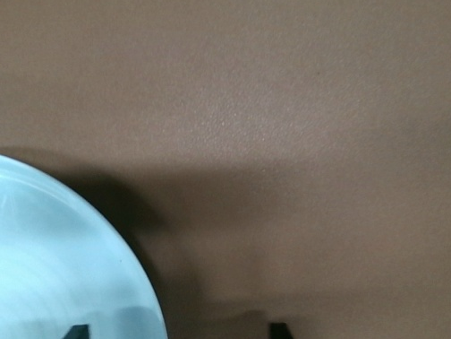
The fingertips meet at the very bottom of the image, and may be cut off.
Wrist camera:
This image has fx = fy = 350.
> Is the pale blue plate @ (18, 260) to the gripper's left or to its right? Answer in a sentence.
The pale blue plate lies to the gripper's left.
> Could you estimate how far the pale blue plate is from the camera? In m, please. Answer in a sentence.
The distance between the lens and the pale blue plate is 0.163 meters.
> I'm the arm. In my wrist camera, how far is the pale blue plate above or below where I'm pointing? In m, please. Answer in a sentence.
Looking through the wrist camera, the vertical separation between the gripper's forward line and the pale blue plate is 0.035 meters up.
